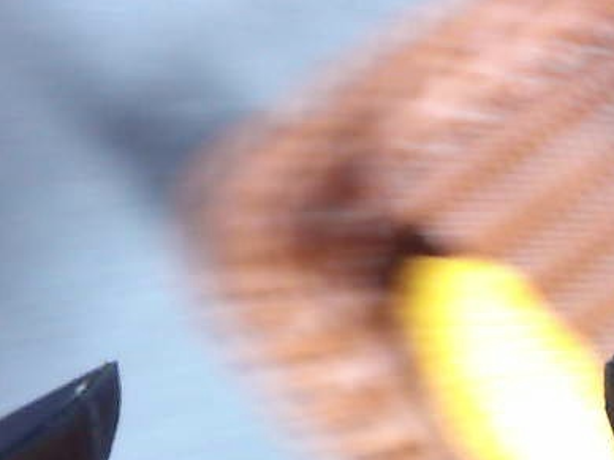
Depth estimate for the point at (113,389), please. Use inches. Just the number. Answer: 4.9
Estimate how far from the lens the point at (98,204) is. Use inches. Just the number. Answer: 11.5
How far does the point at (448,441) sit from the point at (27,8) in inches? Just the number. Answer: 9.1
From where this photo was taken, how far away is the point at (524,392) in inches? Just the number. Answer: 8.6
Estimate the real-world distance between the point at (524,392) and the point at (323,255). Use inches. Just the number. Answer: 3.2
